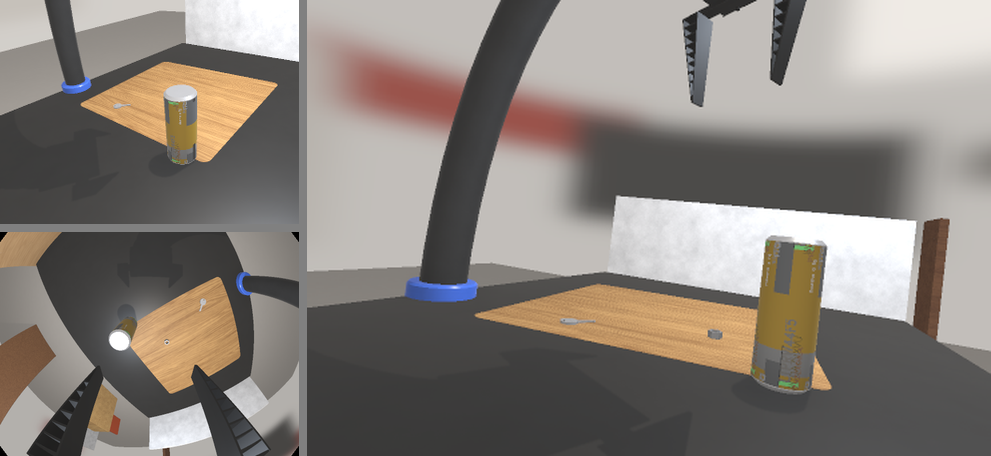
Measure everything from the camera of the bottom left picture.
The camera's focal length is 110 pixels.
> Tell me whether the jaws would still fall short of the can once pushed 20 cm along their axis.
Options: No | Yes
No
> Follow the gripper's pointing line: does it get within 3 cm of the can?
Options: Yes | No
No
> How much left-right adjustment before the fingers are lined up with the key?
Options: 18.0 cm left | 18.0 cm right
18.0 cm right
